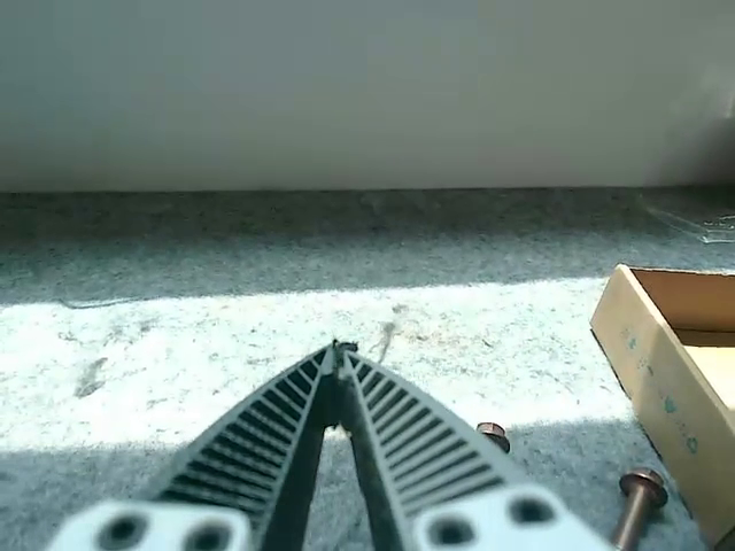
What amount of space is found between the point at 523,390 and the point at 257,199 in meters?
0.277

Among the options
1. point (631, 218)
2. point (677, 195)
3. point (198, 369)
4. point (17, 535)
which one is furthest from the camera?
point (677, 195)

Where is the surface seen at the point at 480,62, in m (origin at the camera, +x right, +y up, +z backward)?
(0.096, 0.181, -0.440)

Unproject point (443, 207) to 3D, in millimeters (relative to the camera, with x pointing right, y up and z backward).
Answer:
(70, 63, -474)

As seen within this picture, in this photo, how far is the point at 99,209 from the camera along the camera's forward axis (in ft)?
1.371

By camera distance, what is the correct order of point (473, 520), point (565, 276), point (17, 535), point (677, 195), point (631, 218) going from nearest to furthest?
point (473, 520)
point (17, 535)
point (565, 276)
point (631, 218)
point (677, 195)

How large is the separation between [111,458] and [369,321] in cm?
16.2

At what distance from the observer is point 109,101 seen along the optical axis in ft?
1.327

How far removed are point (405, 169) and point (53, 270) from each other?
29.9cm

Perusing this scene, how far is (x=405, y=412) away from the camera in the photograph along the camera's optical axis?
98 millimetres

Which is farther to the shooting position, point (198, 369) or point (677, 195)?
point (677, 195)

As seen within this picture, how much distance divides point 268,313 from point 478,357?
0.446ft

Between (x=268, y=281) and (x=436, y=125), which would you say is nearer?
(x=268, y=281)

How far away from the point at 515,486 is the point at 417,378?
225 millimetres

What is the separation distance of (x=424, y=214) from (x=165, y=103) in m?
0.231

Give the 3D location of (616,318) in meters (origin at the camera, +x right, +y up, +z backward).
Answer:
(0.153, -0.026, -0.320)

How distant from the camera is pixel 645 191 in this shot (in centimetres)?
54.0

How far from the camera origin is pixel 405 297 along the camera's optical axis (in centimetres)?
36.1

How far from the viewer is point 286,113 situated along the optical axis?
0.435 m

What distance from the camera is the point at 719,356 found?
0.337m

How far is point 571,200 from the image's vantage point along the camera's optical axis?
508 millimetres

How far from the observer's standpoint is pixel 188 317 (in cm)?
32.5

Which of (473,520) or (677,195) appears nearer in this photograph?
(473,520)
